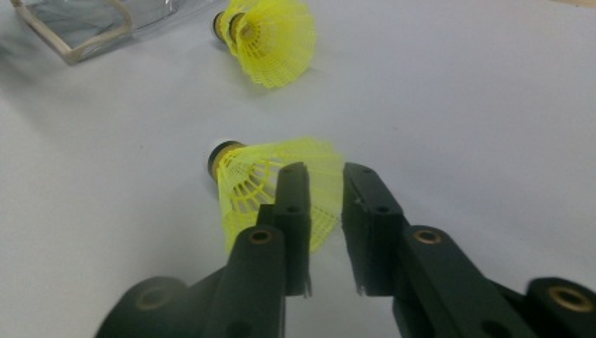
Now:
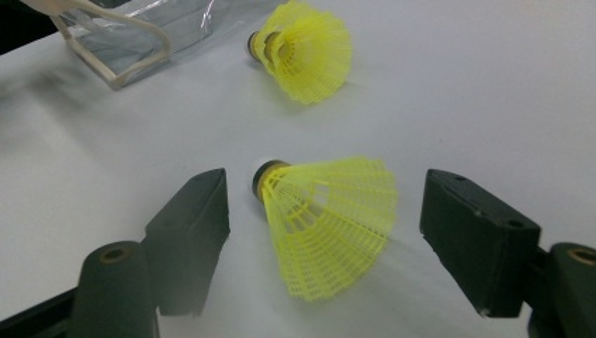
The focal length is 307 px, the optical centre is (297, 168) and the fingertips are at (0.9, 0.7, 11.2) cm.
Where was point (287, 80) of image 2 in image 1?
[250, 63]
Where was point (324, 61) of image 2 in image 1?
[288, 45]
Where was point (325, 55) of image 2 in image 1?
[290, 40]
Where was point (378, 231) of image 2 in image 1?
[329, 212]
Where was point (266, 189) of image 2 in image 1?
[220, 169]
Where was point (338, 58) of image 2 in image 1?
[302, 43]
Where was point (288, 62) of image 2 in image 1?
[254, 45]
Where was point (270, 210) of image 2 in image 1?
[221, 189]
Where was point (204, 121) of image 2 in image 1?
[164, 101]
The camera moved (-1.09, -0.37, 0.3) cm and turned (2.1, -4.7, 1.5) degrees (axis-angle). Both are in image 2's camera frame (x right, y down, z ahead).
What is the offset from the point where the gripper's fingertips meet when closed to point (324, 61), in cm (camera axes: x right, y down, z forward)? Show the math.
Same point in image 1: (288, 45)
Lens distortion: small
With the camera's turn undone = (288, 45) rotated by (-2.1, 4.7, -1.5) degrees = (310, 58)
Parallax in x = 310 − 324 = -14 px
Pixels from centre = 310 − 297 = 13 px
Depth = (focal length × move right − pixels from centre × move ahead) ÷ parallax = (307 × (-1.09) − 13 × 0.3) ÷ (-14) = (-334.63 − 3.9) ÷ (-14) = -338.53 ÷ (-14) = 24.2 cm
Right of the camera = (x − centre x) × depth ÷ focal length = (324 − 297) × 24.2 ÷ 307 = 2.1 cm
Down from the camera = (y − centre y) × depth ÷ focal length = (61 − 168) × 24.2 ÷ 307 = -8.4 cm
Offset = (right, down, depth) − fingertips = (2.1, -8.4, 24.2) − (0.9, 0.7, 11.2) = (1.2, -9.1, 13.0) cm
Between the fingers? no
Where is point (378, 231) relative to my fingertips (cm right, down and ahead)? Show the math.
Same point in image 1: (329, 212)
Lens distortion: small
With the camera's turn undone = (329, 212) rotated by (-2.1, 4.7, -1.5) degrees = (356, 223)
Parallax in x = 356 − 378 = -22 px
Pixels from centre = 356 − 297 = 59 px
Depth = (focal length × move right − pixels from centre × move ahead) ÷ parallax = (307 × (-1.09) − 59 × 0.3) ÷ (-22) = (-334.63 − 17.7) ÷ (-22) = -352.33 ÷ (-22) = 16.0 cm
Right of the camera = (x − centre x) × depth ÷ focal length = (378 − 297) × 16.0 ÷ 307 = 4.2 cm
Down from the camera = (y − centre y) × depth ÷ focal length = (231 − 168) × 16.0 ÷ 307 = 3.3 cm
Offset = (right, down, depth) − fingertips = (4.2, 3.3, 16.0) − (0.9, 0.7, 11.2) = (3.3, 2.6, 4.8) cm
Between the fingers? no
